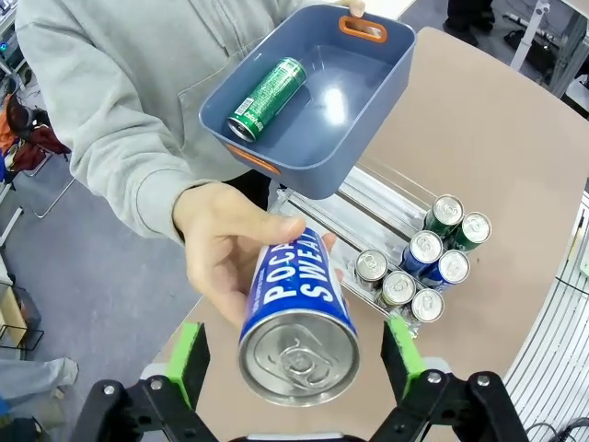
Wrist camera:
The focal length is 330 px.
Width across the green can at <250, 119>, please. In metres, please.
0.046 metres.
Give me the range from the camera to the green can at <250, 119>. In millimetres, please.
427 millimetres.
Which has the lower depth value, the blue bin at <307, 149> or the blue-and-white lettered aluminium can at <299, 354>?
The blue-and-white lettered aluminium can.
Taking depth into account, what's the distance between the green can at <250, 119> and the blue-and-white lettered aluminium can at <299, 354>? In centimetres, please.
35.0 centimetres.
